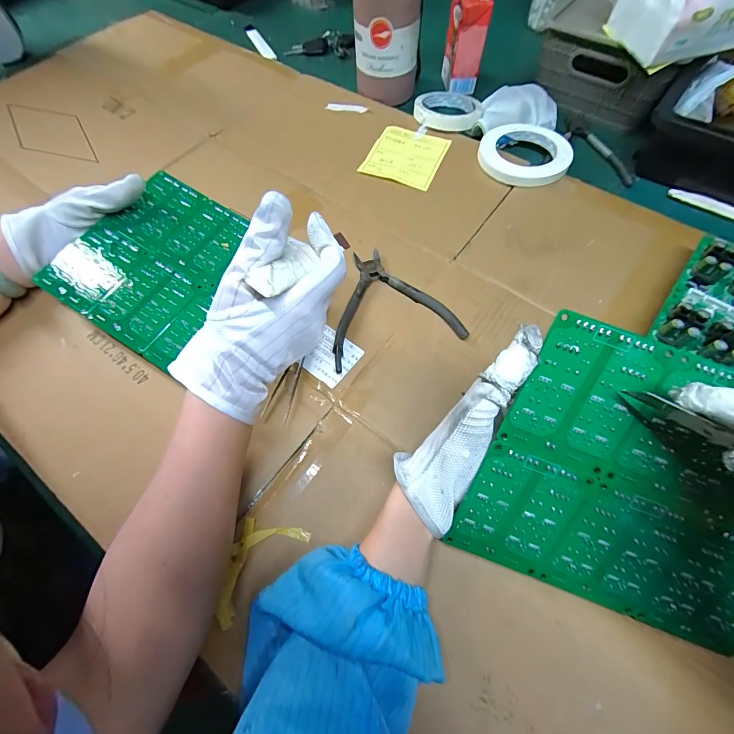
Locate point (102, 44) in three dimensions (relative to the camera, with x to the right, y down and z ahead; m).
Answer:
(-0.451, -0.548, 0.605)

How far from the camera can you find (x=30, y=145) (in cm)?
48.3

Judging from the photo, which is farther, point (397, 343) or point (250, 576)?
point (397, 343)

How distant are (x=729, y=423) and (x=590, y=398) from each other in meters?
0.060

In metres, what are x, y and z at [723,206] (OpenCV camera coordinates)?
(0.431, -0.195, 0.430)

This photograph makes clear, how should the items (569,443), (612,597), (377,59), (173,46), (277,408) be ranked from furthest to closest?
(173,46) > (377,59) > (277,408) > (612,597) > (569,443)

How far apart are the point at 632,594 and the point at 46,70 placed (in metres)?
0.990

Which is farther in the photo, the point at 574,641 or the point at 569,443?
the point at 574,641

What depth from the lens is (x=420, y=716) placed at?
0.234 m

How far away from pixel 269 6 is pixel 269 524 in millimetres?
916

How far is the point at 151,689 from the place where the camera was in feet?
0.674

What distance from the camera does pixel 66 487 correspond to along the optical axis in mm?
298

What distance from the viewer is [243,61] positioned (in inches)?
22.87

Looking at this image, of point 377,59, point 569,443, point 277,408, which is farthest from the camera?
point 377,59

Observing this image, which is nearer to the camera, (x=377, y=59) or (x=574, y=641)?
(x=574, y=641)

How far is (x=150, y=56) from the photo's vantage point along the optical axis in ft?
1.993

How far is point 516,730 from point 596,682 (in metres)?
0.063

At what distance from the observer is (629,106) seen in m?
0.479

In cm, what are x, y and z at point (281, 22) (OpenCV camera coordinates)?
(-16.2, -65.6, 67.7)

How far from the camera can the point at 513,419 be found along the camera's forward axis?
0.223m

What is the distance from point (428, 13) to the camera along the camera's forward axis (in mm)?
686

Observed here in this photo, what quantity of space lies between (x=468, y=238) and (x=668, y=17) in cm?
29.9
